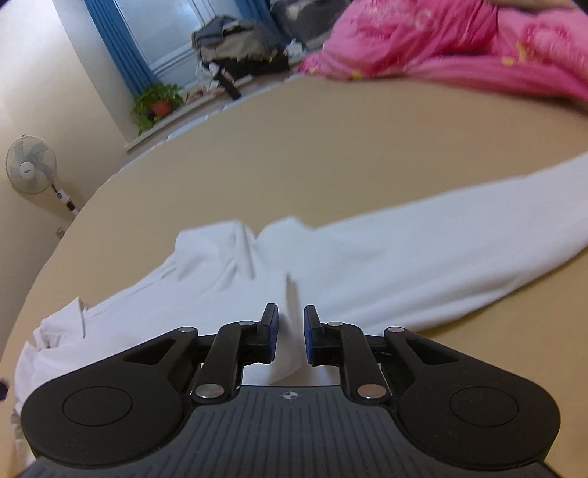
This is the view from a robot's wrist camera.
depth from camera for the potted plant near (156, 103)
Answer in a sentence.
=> Looking through the camera, the potted plant near (156, 103) is about 169.5 centimetres away.
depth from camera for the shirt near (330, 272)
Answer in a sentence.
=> Looking through the camera, the shirt near (330, 272) is about 21.5 centimetres away.
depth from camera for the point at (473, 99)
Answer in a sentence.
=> Looking through the camera, the point at (473, 99) is about 39.6 centimetres away.
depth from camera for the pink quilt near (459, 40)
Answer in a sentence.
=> Looking through the camera, the pink quilt near (459, 40) is about 43.2 centimetres away.
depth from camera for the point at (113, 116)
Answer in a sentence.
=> Looking through the camera, the point at (113, 116) is about 144.9 centimetres away.
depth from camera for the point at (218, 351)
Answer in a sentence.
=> Looking through the camera, the point at (218, 351) is about 7.8 centimetres away.
